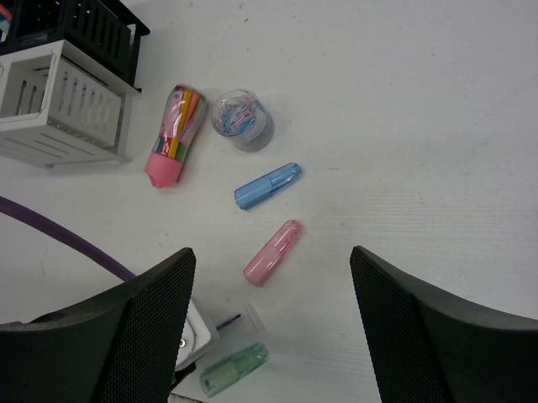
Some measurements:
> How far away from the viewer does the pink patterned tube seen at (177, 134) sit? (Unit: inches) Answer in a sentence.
The pink patterned tube seen at (177, 134) has a depth from the camera of 16.2 in.
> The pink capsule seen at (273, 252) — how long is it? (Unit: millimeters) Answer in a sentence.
In the real world, the longest dimension of the pink capsule seen at (273, 252) is about 84 mm.
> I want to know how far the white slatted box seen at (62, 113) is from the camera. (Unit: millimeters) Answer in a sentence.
Relative to the camera, the white slatted box seen at (62, 113) sits at a depth of 379 mm.
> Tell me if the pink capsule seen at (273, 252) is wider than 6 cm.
no
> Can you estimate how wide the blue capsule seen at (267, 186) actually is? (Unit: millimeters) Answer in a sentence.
The real width of the blue capsule seen at (267, 186) is roughly 23 mm.
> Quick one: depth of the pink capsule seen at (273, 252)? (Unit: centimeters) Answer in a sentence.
The pink capsule seen at (273, 252) is at a depth of 36.4 cm.
